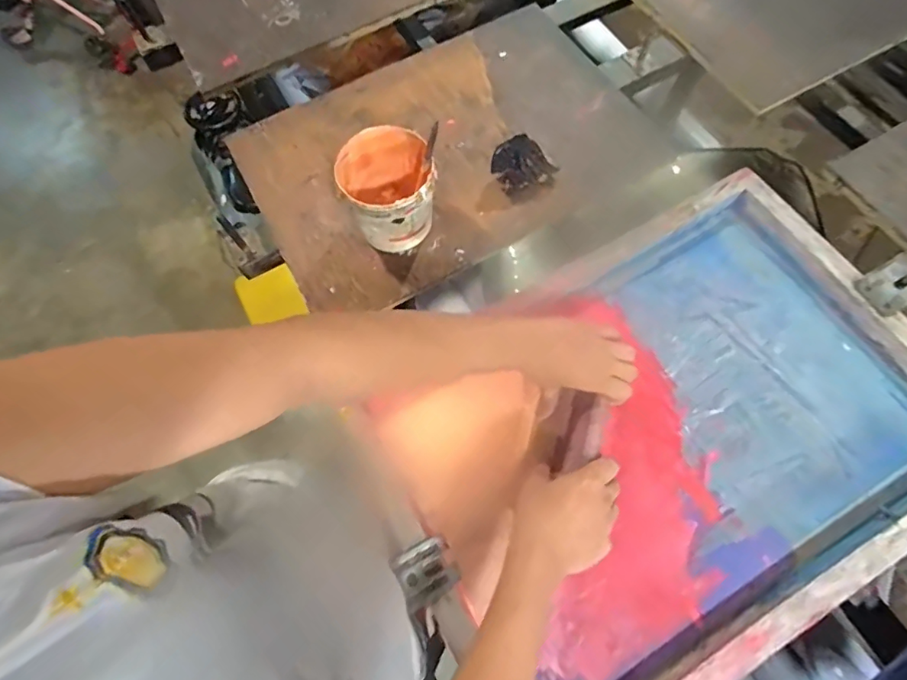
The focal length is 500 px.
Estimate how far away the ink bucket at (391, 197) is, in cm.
66.9
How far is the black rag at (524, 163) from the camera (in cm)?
73.3
